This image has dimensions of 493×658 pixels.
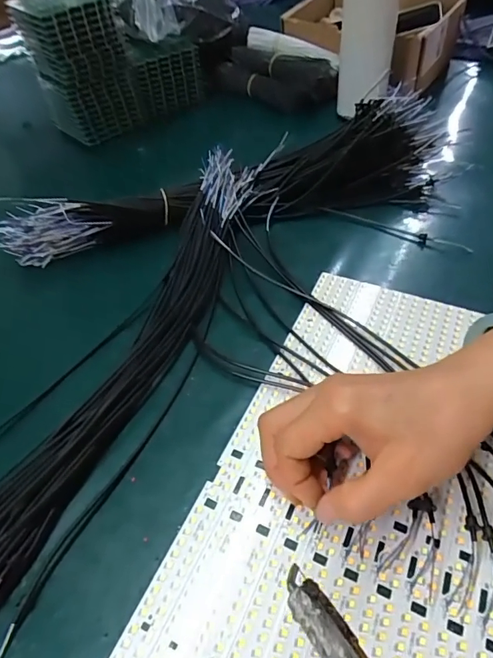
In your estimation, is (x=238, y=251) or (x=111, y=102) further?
(x=111, y=102)

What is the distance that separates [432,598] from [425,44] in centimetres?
62.2

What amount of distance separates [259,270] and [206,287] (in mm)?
51

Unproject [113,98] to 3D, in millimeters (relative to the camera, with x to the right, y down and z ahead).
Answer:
(-186, -322, 613)

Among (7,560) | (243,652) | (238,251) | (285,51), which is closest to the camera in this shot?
(243,652)

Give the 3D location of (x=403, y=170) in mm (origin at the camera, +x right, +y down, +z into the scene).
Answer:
(171, -173, 482)

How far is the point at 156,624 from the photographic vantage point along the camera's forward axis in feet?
0.820

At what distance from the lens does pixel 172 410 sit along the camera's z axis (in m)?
0.339

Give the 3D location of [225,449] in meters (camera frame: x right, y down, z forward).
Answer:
(-0.015, 0.082, 0.314)

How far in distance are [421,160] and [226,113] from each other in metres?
0.347

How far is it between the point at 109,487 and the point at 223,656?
119mm

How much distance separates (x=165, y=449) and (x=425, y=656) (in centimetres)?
18.6

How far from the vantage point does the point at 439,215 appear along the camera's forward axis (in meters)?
0.455

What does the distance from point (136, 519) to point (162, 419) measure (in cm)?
7.0

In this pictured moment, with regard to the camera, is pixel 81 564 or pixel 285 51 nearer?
pixel 81 564

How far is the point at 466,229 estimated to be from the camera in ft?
1.438

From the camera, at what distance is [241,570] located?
0.264m

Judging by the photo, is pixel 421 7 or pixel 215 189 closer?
pixel 215 189

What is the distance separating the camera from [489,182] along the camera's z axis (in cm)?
48.6

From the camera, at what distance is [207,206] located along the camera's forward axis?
0.449 m

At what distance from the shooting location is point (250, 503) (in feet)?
0.943

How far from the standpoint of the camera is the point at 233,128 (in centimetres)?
70.2

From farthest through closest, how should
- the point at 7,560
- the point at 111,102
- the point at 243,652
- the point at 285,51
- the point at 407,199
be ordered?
the point at 285,51
the point at 111,102
the point at 407,199
the point at 7,560
the point at 243,652
